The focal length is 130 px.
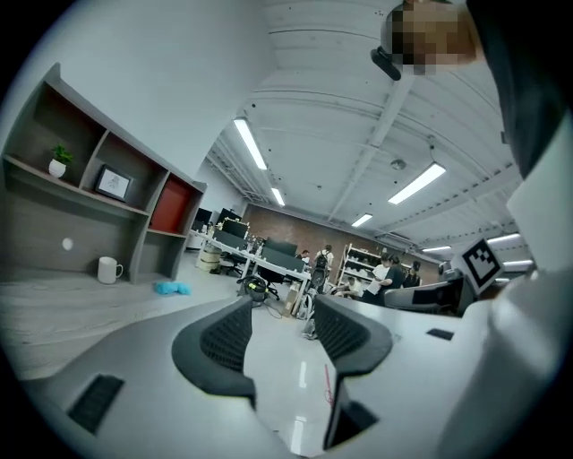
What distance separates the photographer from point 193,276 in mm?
2338

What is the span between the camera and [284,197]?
506.8 cm

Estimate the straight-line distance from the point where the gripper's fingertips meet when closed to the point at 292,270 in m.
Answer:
2.43

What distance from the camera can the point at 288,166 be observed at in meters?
3.04

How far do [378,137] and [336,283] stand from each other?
475.5cm

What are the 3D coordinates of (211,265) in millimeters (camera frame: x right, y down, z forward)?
(-1793, 874, 3042)

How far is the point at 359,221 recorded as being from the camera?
3721 millimetres

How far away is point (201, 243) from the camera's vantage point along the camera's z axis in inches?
171.45

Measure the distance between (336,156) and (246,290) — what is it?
2.83 metres

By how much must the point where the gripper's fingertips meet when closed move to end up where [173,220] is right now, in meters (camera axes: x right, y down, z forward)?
(-0.654, -0.113, 0.546)

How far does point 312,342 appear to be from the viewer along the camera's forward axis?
156.3 centimetres

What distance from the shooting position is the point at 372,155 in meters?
1.59

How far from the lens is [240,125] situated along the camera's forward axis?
1562 millimetres

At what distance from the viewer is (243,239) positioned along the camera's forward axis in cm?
271.5

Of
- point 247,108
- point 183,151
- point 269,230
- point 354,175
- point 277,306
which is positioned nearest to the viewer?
point 183,151

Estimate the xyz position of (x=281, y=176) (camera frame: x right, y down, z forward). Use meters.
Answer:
(-0.087, -1.500, 3.594)

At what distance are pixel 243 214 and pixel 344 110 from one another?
522.9 cm

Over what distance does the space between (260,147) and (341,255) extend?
4.45 m

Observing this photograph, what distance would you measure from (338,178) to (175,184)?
9.876 feet

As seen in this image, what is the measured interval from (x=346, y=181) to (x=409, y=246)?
13.598 ft

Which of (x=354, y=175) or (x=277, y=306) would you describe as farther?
(x=277, y=306)

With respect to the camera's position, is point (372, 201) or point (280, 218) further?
point (280, 218)

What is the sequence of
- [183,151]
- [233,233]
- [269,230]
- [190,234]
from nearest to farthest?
1. [183,151]
2. [233,233]
3. [190,234]
4. [269,230]

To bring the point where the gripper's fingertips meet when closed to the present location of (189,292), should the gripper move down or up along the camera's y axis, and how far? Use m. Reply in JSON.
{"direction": "down", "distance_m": 0.284}

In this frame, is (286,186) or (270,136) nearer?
(270,136)

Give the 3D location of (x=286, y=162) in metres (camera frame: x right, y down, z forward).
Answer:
(0.051, -1.549, 2.909)

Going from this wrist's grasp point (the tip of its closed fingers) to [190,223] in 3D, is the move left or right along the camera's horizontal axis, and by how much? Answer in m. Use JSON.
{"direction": "left", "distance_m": 0.564}
